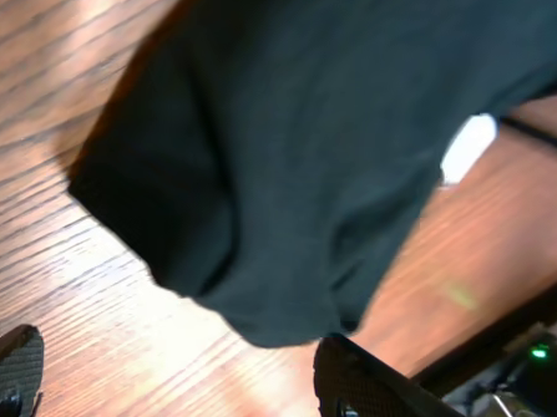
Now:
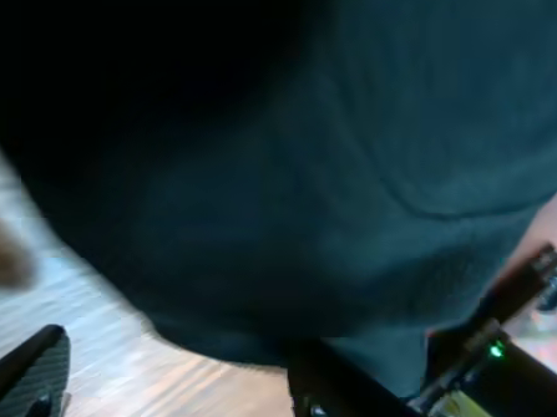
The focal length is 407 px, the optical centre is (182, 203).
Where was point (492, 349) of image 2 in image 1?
[534, 351]
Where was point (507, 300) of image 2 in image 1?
[555, 304]
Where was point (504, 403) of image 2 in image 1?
[540, 402]
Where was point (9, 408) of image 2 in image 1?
on the gripper
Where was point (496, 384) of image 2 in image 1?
[532, 383]
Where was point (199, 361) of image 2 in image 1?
[213, 342]
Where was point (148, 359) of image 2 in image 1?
[172, 337]
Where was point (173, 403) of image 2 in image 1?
[199, 373]
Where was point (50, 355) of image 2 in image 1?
on the gripper
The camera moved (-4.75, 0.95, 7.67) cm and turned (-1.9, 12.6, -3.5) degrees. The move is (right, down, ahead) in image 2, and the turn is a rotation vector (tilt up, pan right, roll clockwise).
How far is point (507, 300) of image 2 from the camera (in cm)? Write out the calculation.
In image 1: (555, 304)
Lens distortion: too large to triangulate
Depth by eye ≈ 37.0 cm
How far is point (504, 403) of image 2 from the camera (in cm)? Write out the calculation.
In image 1: (540, 402)
Lens distortion: small
With the camera's turn undone = (540, 402) rotated by (1.9, -12.6, 3.5) degrees = (392, 375)
Parallax in x = 392 − 504 = -112 px
Pixels from centre = 392 − 182 = 210 px
Depth = (focal length × move right − pixels from centre × move ahead) / parallax = (407 × (-4.75) − 210 × 7.67) / (-112) = (-1933.25 − 1610.7) / (-112) = -3543.95 / (-112) = 31.6 cm
